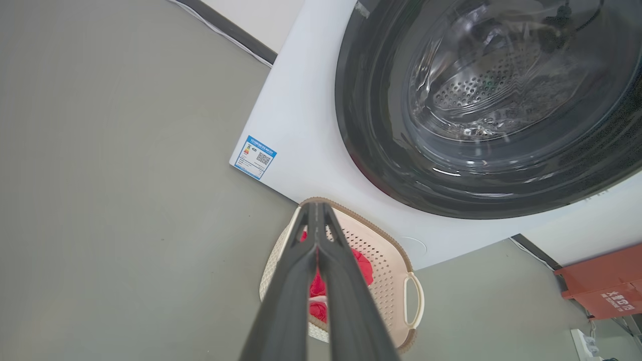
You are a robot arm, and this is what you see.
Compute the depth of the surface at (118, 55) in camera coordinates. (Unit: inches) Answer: 24.4in
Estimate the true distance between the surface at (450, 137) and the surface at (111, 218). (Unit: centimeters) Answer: 63.3cm
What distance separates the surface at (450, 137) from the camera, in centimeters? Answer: 44.0cm
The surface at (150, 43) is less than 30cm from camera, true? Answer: no
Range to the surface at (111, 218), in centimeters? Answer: 42.7cm
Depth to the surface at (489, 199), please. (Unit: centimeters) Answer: 44.4cm
